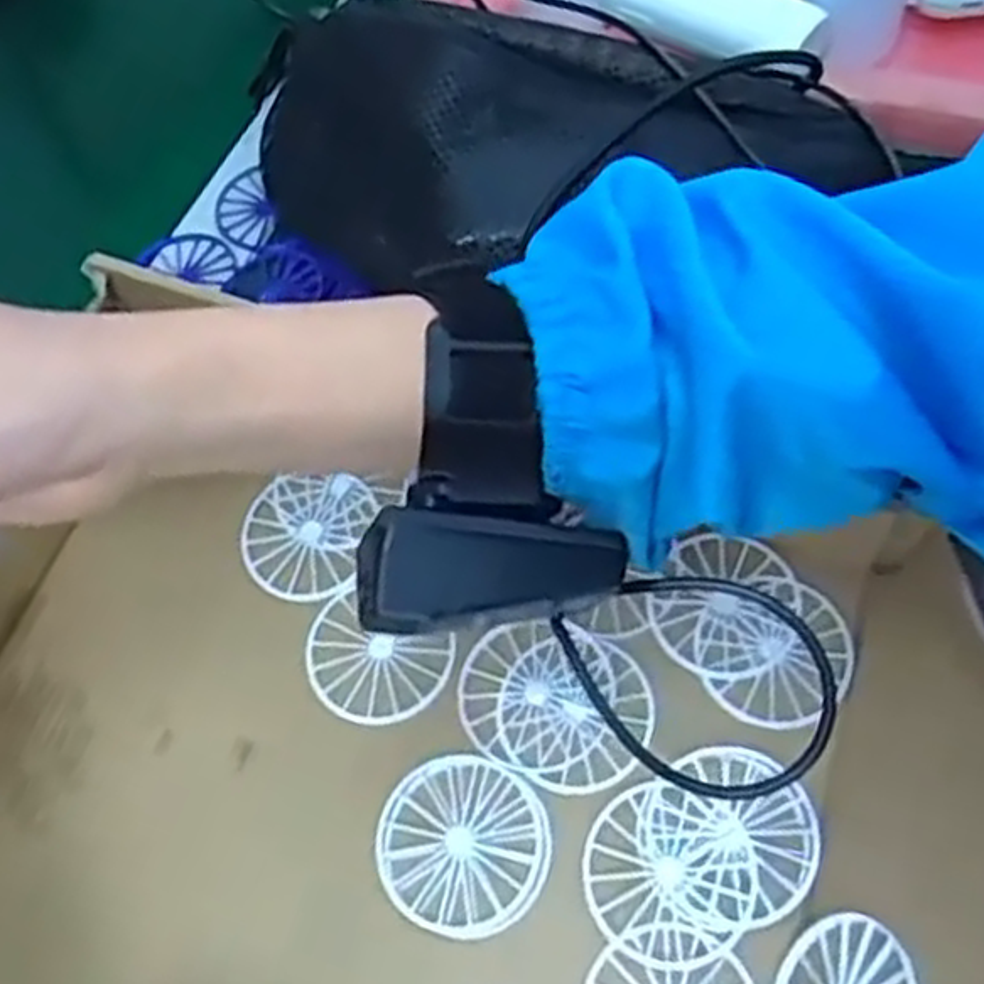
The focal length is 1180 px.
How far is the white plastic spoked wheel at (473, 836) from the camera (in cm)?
36.4
